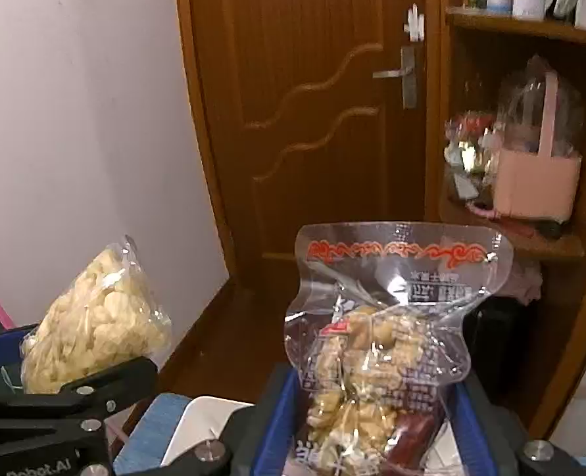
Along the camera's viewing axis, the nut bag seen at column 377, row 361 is 0.102 m out.
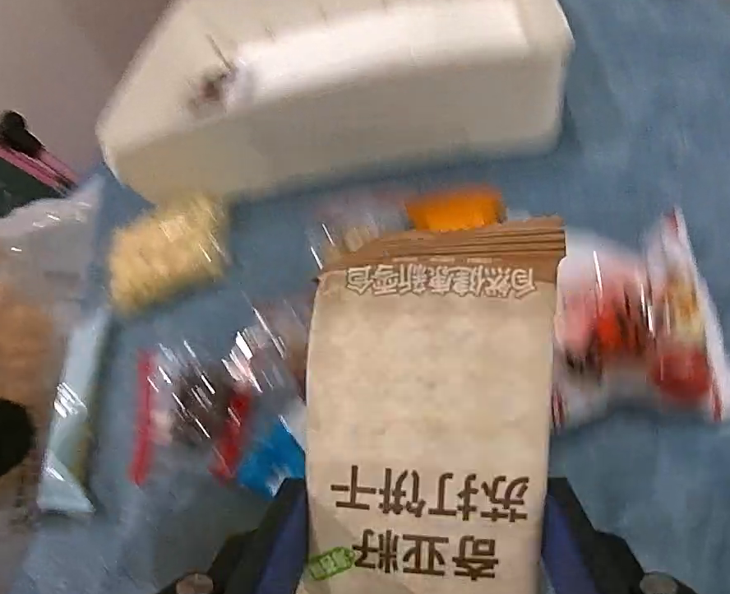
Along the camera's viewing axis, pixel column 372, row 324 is 0.116 m out.
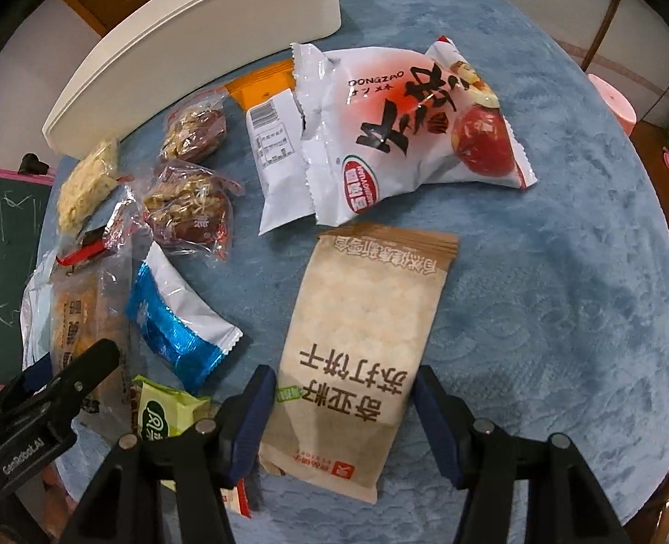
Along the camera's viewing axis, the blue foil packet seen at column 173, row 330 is 0.120 m out.
